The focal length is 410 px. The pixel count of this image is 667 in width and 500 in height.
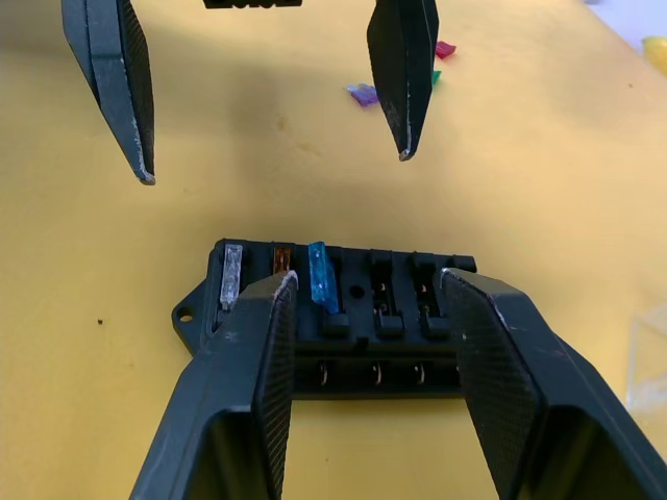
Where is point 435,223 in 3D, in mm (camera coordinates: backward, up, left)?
(-189, 11, -46)

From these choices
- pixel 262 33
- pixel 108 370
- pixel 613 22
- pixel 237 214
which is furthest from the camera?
pixel 613 22

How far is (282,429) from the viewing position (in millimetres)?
73

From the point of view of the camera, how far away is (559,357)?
0.211 ft

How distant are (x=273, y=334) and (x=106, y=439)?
7.4 centimetres

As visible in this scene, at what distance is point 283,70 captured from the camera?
9.21 inches

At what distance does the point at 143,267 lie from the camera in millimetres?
142

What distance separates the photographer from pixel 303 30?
26.5 cm

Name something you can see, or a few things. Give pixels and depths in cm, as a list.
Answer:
- purple fuse (363, 95): 23.4 cm

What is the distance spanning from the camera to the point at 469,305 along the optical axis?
8.4 cm

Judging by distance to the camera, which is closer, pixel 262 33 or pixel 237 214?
pixel 237 214

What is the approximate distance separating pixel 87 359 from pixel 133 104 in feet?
0.24

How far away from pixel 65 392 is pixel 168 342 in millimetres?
29

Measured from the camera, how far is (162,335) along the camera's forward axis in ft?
0.42

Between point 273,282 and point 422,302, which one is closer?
point 273,282

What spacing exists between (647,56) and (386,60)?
44.0 cm

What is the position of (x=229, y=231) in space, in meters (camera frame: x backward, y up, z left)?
(-0.159, 0.006, 0.040)

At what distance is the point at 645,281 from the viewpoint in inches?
7.92
